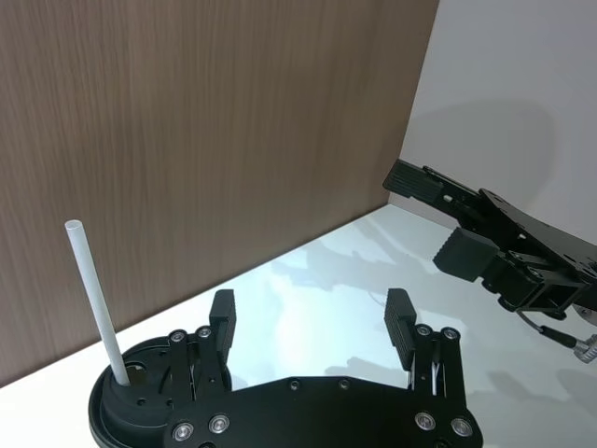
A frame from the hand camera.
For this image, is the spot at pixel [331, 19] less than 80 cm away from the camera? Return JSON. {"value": true}
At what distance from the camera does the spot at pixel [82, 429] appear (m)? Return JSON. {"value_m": 0.306}
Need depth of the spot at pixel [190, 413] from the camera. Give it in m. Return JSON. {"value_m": 0.107}
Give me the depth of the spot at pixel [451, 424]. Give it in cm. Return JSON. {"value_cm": 10.6}
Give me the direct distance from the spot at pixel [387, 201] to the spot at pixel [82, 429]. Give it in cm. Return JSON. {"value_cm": 68.6}
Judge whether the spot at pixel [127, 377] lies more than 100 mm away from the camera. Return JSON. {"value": true}
